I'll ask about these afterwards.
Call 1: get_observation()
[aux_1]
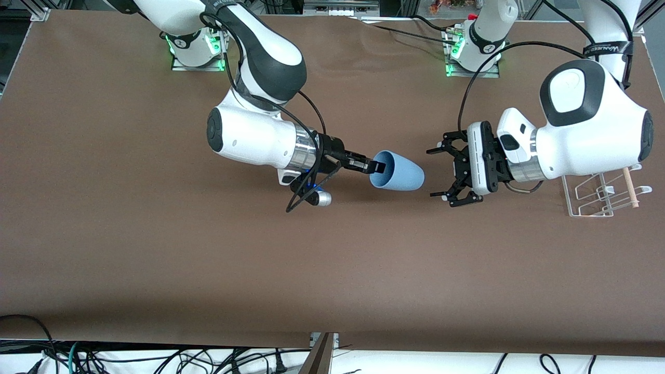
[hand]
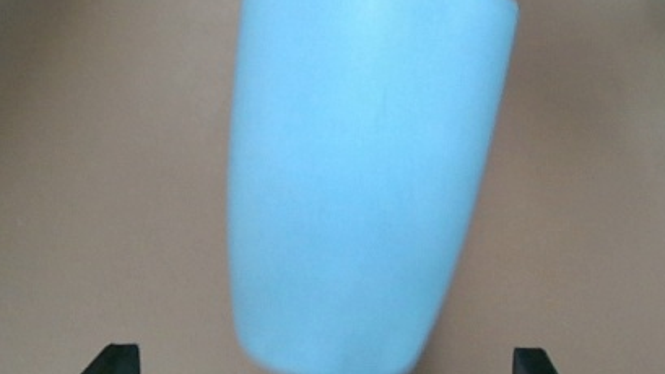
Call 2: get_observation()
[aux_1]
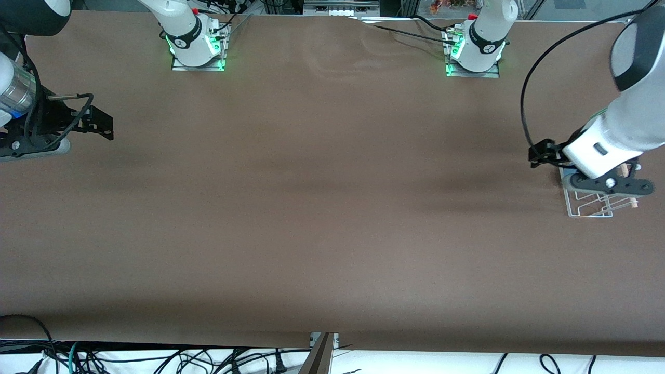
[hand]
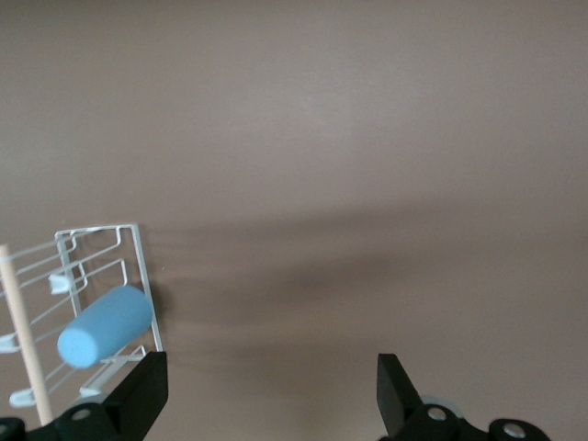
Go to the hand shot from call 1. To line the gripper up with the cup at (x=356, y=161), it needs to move 7 mm right.
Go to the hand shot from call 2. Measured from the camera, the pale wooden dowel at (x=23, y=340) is 406 mm away.
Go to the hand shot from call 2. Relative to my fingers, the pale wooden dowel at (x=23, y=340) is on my left.
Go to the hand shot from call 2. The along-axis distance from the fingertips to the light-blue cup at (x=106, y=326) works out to 297 mm.
